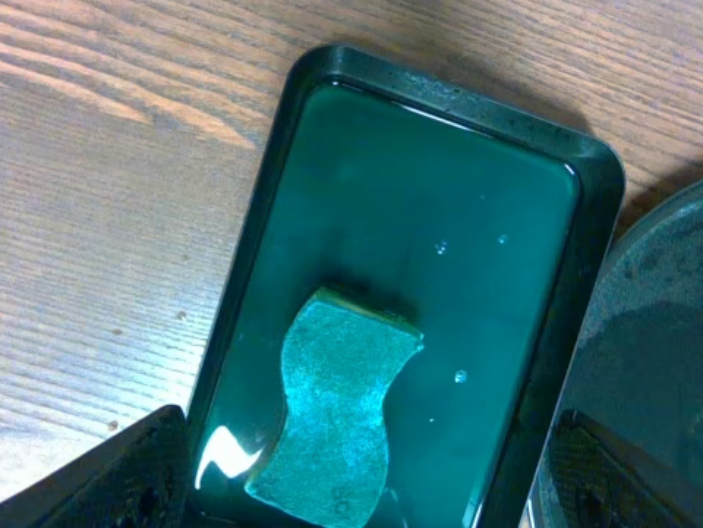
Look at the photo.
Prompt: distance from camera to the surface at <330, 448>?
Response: approximately 254 mm

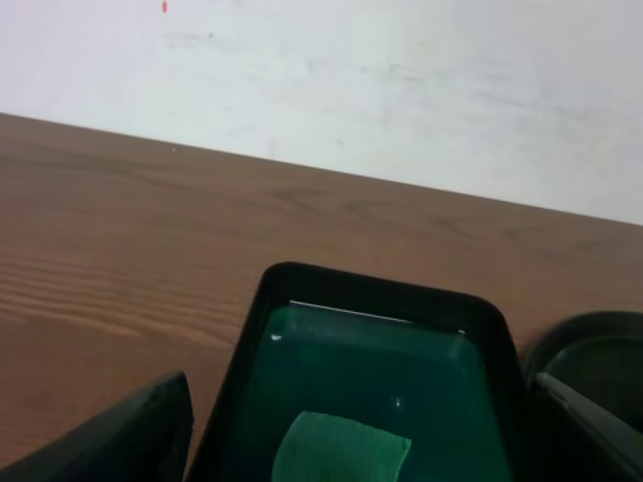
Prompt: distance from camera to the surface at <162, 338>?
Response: approximately 318 mm

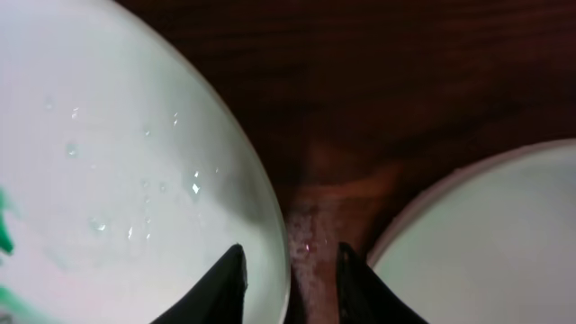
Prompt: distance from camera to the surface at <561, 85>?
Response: approximately 132 mm

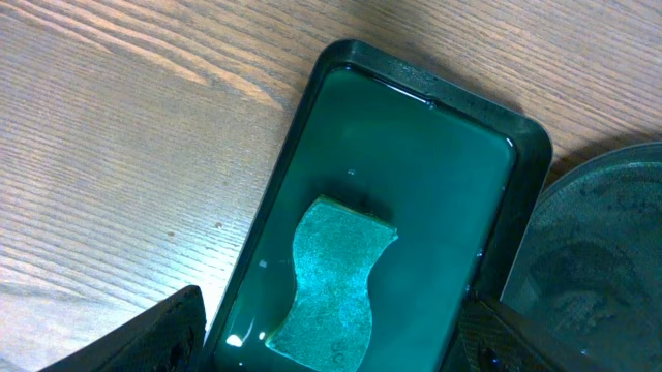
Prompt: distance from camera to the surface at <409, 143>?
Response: approximately 275 mm

